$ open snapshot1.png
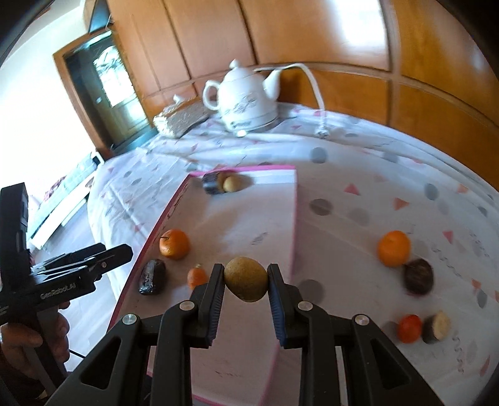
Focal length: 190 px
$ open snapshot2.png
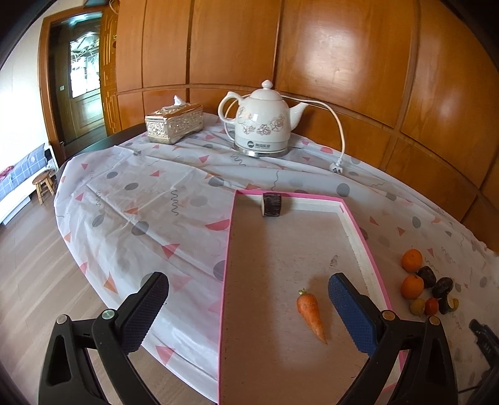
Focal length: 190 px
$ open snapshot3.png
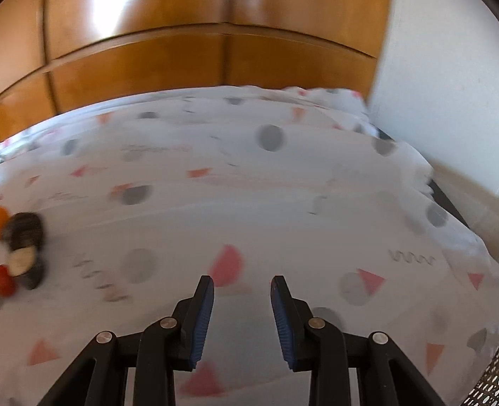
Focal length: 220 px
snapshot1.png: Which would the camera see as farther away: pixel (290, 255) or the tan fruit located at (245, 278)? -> Pixel (290, 255)
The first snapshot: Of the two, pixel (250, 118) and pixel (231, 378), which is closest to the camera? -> Pixel (231, 378)
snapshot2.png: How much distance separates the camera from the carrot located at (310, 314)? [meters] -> Around 0.17 m
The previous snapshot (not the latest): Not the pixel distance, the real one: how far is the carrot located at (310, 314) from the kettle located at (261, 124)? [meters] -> Around 0.40 m
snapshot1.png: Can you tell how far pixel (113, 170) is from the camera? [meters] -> Around 0.57 m
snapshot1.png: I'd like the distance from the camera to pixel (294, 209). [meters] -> Around 0.25 m
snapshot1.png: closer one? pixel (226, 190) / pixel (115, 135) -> Pixel (226, 190)
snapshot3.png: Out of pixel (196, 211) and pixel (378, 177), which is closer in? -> Pixel (196, 211)
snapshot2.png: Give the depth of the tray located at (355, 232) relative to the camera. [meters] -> Around 0.26 m
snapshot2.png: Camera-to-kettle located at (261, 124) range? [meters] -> Around 0.41 m
